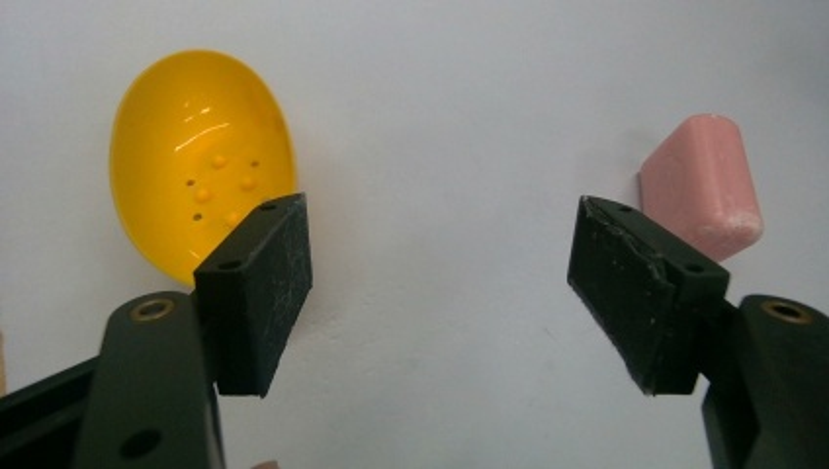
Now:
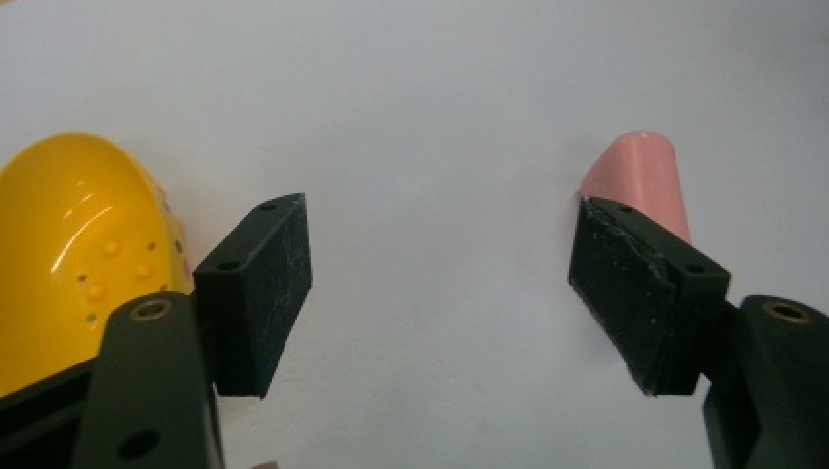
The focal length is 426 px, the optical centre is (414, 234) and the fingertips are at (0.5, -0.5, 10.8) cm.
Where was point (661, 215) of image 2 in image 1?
[728, 198]
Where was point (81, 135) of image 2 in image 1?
[212, 54]
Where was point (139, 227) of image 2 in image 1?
[246, 146]
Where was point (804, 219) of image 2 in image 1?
out of view
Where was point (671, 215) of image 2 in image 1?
[740, 197]
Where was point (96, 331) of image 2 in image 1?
[201, 228]
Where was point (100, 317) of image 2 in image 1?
[205, 217]
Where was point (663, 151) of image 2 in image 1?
[730, 134]
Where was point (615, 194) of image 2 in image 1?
[680, 175]
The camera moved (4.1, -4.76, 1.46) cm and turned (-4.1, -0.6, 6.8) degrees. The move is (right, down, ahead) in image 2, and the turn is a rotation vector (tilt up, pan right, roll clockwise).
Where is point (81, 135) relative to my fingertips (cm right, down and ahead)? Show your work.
Same point in image 1: (212, 54)
Lens distortion: small
Without the rotation = (212, 54) rotated by (4.1, 0.6, -6.8) degrees = (189, 44)
Parallax in x = 189 - 81 = 108 px
Pixels from centre = 189 - 414 = -225 px
Depth = (focal length · move right - pixels from centre · move ahead) / parallax = (426 · 4.1 - (-225) · 1.46) / 108 = (1746.6 - (-328.5)) / 108 = 2075.1 / 108 = 19.2 cm
Right of the camera ≈ -15.2 cm
Down from the camera ≈ -4.6 cm
Offset = (right, down, depth) - fingertips = (-15.2, -4.6, 19.2) - (0.5, -0.5, 10.8) = (-15.7, -4.1, 8.4) cm
Between the fingers? no
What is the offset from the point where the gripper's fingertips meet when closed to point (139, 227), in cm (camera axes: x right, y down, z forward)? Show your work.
Same point in image 1: (246, 146)
Lens distortion: small
Without the rotation = (246, 146) rotated by (4.1, 0.6, -6.8) degrees = (237, 135)
Parallax in x = 237 - 139 = 98 px
Pixels from centre = 237 - 414 = -177 px
Depth = (focal length · move right - pixels from centre · move ahead) / parallax = (426 · 4.1 - (-177) · 1.46) / 98 = (1746.6 - (-258.42)) / 98 = 2005.02 / 98 = 20.5 cm
Right of the camera ≈ -13.4 cm
Down from the camera ≈ -0.4 cm
Offset = (right, down, depth) - fingertips = (-13.4, -0.4, 20.5) - (0.5, -0.5, 10.8) = (-13.9, 0.1, 9.7) cm
Between the fingers? no
